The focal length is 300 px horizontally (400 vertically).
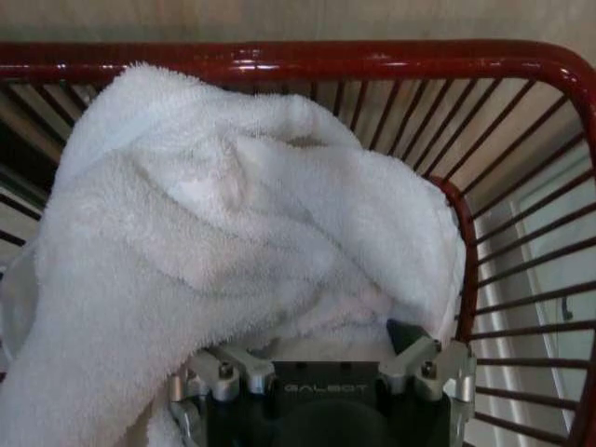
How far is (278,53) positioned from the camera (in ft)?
0.566

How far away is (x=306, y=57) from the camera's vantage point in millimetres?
173

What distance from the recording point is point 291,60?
0.172 metres

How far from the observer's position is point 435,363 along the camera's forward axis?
0.133m
